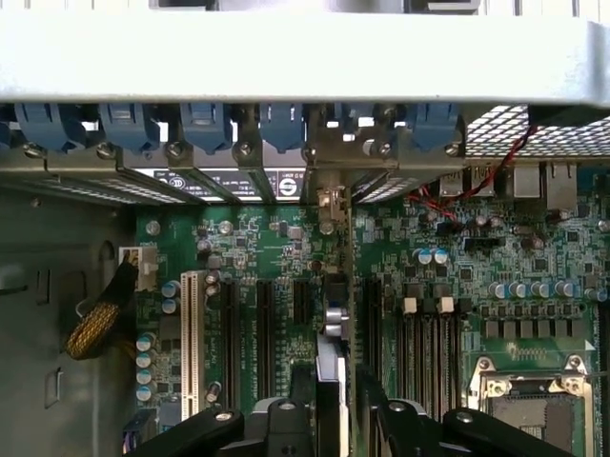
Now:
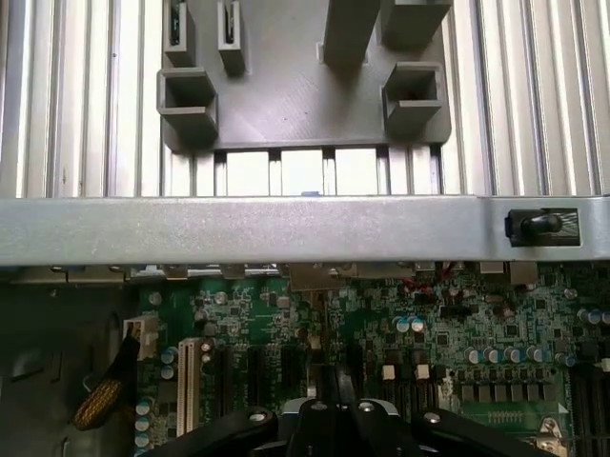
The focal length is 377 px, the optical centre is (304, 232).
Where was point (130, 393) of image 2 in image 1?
[128, 326]
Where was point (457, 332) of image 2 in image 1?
[481, 266]
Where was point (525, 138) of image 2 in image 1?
hidden
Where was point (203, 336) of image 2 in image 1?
[207, 269]
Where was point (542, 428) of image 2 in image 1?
[567, 366]
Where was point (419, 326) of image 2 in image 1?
[443, 257]
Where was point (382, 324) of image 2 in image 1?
[402, 256]
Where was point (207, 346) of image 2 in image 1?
[212, 278]
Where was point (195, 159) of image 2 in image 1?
hidden
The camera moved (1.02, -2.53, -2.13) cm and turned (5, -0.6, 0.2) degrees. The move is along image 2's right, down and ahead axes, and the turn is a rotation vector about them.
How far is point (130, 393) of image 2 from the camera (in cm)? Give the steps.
Same point in image 1: (128, 326)
Lens distortion: small
Without the rotation = (128, 326) rotated by (-5, 0.6, -0.2) degrees = (129, 362)
Parallax in y = 362 − 393 = -31 px
Pixels from centre = 362 − 232 = 130 px
Depth = (focal length × move down − pixels from centre × move ahead) / parallax = (377 × (-2.53) − 130 × (-2.13)) / (-31) = (-953.81 − (-276.9)) / (-31) = -676.91 / (-31) = 21.8 cm
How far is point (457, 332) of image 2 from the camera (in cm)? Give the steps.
Same point in image 1: (481, 266)
Lens distortion: small
Without the rotation = (481, 266) rotated by (-5, 0.6, -0.2) degrees = (488, 299)
Parallax in y = 299 − 332 = -33 px
Pixels from centre = 299 − 232 = 67 px
Depth = (focal length × move down − pixels from centre × move ahead) / parallax = (377 × (-2.53) − 67 × (-2.13)) / (-33) = (-953.81 − (-142.71)) / (-33) = -811.1 / (-33) = 24.6 cm
